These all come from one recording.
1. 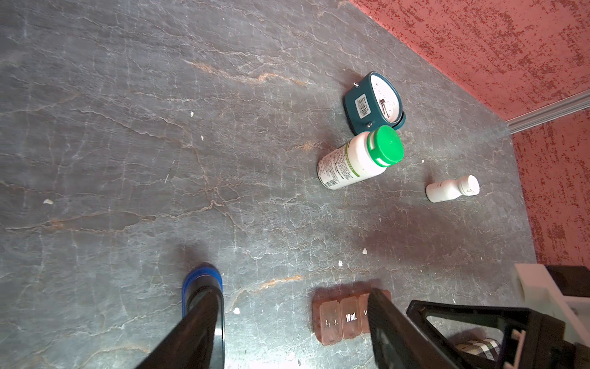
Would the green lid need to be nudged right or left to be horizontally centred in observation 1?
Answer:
Left.
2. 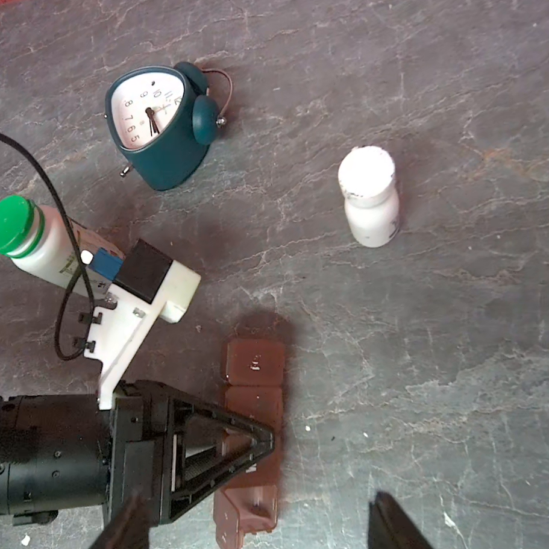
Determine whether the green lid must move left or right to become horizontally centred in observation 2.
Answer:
Right.
